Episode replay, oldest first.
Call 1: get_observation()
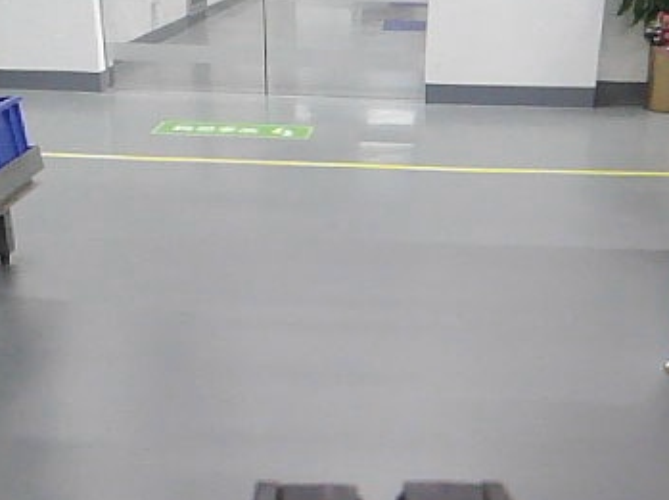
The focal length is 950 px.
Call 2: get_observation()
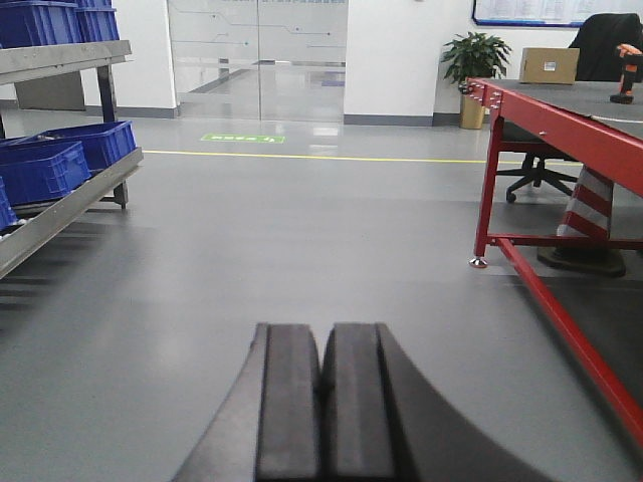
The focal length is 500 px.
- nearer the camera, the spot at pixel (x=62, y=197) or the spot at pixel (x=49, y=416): the spot at pixel (x=49, y=416)
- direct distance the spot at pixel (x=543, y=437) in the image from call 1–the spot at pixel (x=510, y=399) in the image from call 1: 0.16 m
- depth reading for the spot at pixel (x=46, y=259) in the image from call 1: 2.91 m
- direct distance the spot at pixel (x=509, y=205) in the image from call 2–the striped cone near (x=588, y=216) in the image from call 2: 0.80 m
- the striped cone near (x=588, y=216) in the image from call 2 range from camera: 2.21 m
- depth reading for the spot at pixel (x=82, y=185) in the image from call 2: 2.03 m
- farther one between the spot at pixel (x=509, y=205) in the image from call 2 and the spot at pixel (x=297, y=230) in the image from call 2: the spot at pixel (x=509, y=205) in the image from call 2
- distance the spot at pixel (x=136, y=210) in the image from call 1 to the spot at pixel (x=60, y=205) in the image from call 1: 0.28 m
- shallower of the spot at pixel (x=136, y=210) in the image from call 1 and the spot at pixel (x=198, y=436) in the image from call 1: the spot at pixel (x=198, y=436) in the image from call 1
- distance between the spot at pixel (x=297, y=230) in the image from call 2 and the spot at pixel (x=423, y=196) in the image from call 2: 0.97 m
